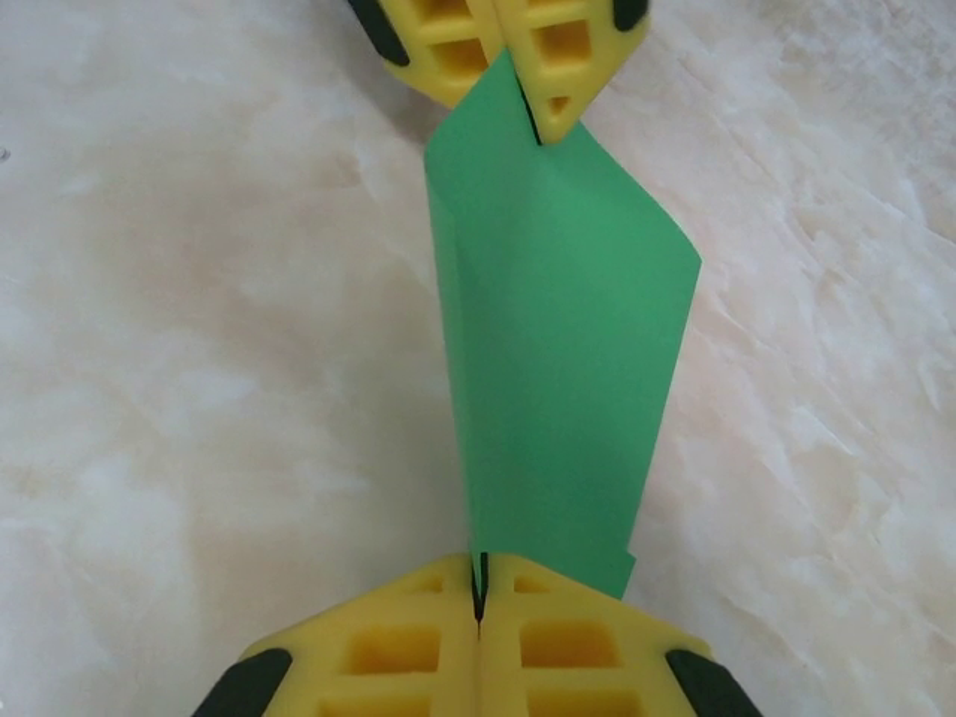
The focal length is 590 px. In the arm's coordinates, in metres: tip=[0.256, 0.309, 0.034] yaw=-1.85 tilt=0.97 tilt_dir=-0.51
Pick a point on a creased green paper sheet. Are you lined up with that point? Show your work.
Creased green paper sheet: at (569, 275)
Going straight down, the gripper lands at: (439, 602)
Error right in the picture ≈ 0.021 m
Error up in the picture ≈ 0.065 m
Picture right, in the arm's axes = (cos(yaw), sin(yaw)) = (cos(-1.85), sin(-1.85)) = (-0.276, -0.961)
Picture up, in the arm's axes = (-sin(yaw), cos(yaw)) = (0.961, -0.276)
Move = error right · picture right + error up · picture up = 0.021 · (-0.276, -0.961) + 0.065 · (0.961, -0.276) = (0.057, -0.038) m
New position = tip + move = (0.256, 0.309) + (0.057, -0.038) = (0.313, 0.271) m
Distance to move = √(0.057² + (-0.038)²) = 0.069 m
Lined up (within 0.02 m)? 0.069 ≥ 0.02, so no
